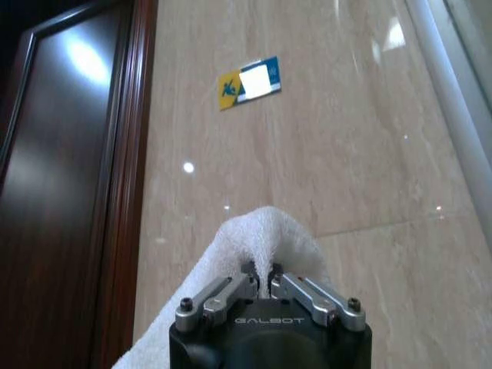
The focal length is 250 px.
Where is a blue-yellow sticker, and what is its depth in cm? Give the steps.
Location: (257, 80)
Edges: (218, 92), (279, 72)
Size in the image = √((279 − 218)² + (92 − 72)²) = 64 px
Actual size ≈ 12.1 cm
Depth = focal length × actual size / size in the image = 250 × 12.1 / 64 = 47.3 cm
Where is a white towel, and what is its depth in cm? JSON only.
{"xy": [264, 236], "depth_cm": 19.5}
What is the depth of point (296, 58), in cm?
46.7
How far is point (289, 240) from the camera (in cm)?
20.5
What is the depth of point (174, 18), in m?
0.603
